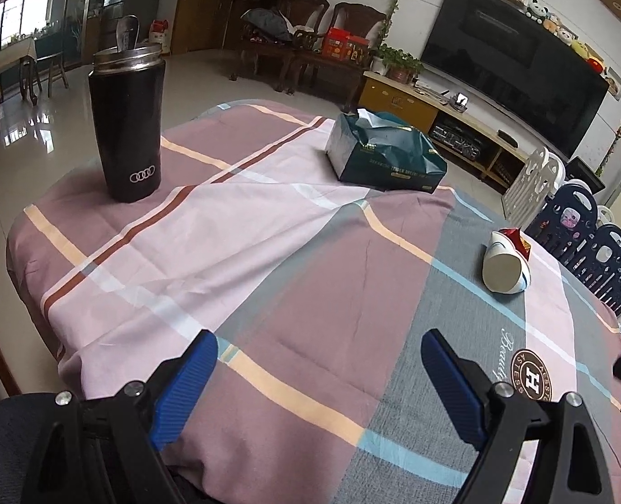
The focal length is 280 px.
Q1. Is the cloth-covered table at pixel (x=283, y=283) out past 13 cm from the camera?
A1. yes

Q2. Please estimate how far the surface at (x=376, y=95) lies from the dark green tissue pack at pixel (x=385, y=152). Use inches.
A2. 79.5 in

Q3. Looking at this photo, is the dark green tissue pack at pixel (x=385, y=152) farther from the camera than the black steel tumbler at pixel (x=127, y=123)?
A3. yes

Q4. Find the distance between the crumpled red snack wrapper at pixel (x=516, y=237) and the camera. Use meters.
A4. 0.333 m

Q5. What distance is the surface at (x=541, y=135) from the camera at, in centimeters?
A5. 171.2 cm

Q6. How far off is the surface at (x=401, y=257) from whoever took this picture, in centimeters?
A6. 28.5 cm

